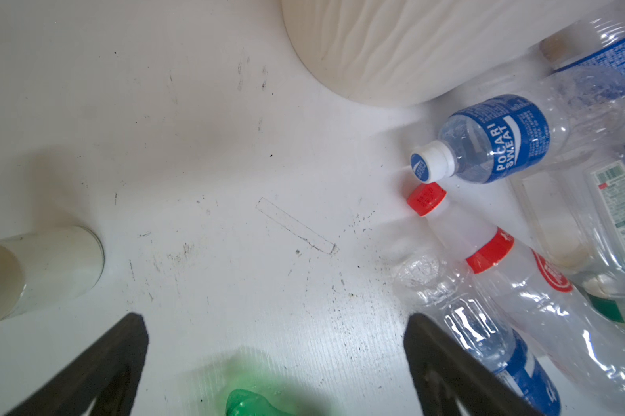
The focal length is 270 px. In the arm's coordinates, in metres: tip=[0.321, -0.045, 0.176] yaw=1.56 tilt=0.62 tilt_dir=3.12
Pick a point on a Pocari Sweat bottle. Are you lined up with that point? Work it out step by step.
Pocari Sweat bottle: at (434, 289)
Spot straight below the gripper: (275, 261)
Offset right in the picture ≈ 0.121 m
Offset up in the picture ≈ -0.014 m
Picture right, in the arm's axes = (cos(yaw), sin(yaw)) = (cos(1.56), sin(1.56)) = (0.011, 1.000)
Picture up, in the arm's axes = (-sin(yaw), cos(yaw)) = (-1.000, 0.011)
Move = offset right × picture right + offset up × picture up = 0.121 × (0.011, 1.000) + (-0.014) × (-1.000, 0.011) = (0.015, 0.121) m
New position = tip + move = (0.321, -0.045) + (0.015, 0.121) = (0.336, 0.076) m
Distance to move = √(0.015² + 0.121²) = 0.122 m
Lined up (within 0.02 m)? 0.122 ≥ 0.02, so no
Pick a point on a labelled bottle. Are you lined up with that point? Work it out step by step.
Labelled bottle: at (497, 136)
Spot straight below the gripper: (275, 261)
Offset right in the picture ≈ 0.167 m
Offset up in the picture ≈ 0.095 m
Picture right, in the arm's axes = (cos(yaw), sin(yaw)) = (cos(1.56), sin(1.56)) = (0.011, 1.000)
Picture up, in the arm's axes = (-sin(yaw), cos(yaw)) = (-1.000, 0.011)
Move = offset right × picture right + offset up × picture up = 0.167 × (0.011, 1.000) + 0.095 × (-1.000, 0.011) = (-0.093, 0.168) m
New position = tip + move = (0.321, -0.045) + (-0.093, 0.168) = (0.228, 0.123) m
Distance to move = √((-0.093)² + 0.168²) = 0.192 m
Lined up (within 0.02 m)? 0.192 ≥ 0.02, so no
